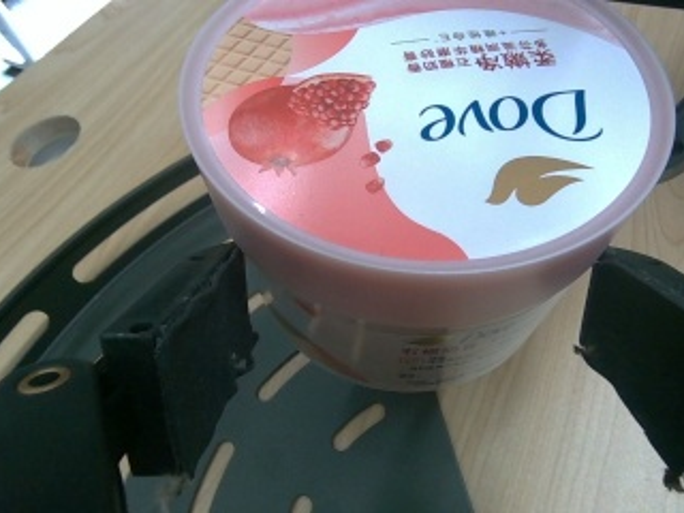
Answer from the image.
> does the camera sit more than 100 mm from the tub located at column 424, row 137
no
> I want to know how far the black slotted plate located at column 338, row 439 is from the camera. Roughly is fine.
192 mm
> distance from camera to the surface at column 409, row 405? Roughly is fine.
193 mm
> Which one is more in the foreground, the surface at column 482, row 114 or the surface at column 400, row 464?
the surface at column 482, row 114
